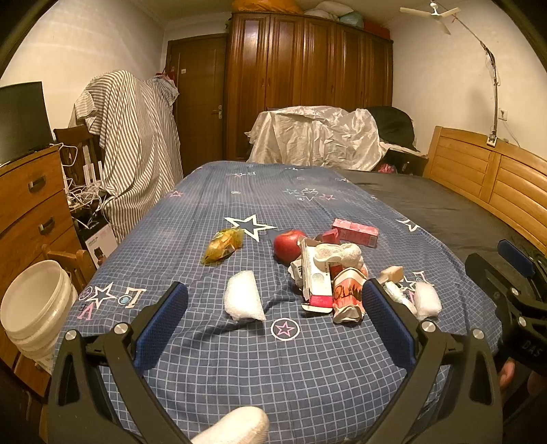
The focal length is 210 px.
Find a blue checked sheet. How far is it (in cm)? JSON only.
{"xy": [239, 369], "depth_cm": 21.4}
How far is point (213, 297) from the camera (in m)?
0.329
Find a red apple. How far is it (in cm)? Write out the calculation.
Pixel: (288, 244)
Edge pixels: (281, 263), (293, 229)
Apparent size = √((293 − 281)² + (263 − 229)²) = 36 px
Physical size ≈ 7.7 cm
Depth = focal length × physical size ÷ apparent size = 210 × 7.7 ÷ 36 = 44.9 cm
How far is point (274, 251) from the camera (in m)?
0.463
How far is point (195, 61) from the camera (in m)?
2.029
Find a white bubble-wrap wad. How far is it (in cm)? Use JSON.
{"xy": [243, 296], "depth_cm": 29.4}
